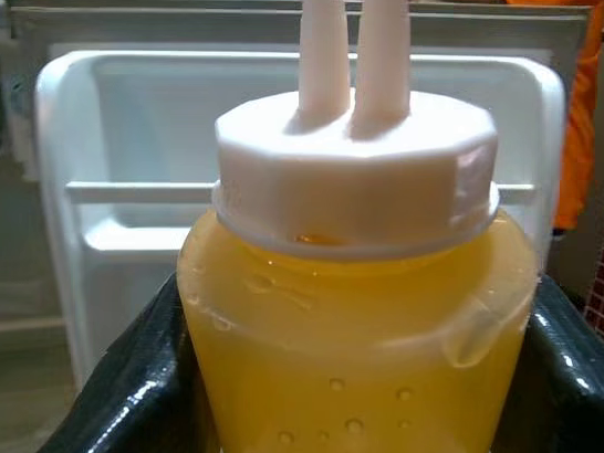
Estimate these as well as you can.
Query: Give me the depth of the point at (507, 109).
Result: 0.351 m.
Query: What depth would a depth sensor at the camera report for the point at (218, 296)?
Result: 0.060 m.
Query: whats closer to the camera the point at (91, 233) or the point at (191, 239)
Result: The point at (191, 239).
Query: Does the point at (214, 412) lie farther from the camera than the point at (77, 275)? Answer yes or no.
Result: No.
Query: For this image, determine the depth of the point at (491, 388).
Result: 0.060 m.
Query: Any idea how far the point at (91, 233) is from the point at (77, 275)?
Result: 0.033 m.
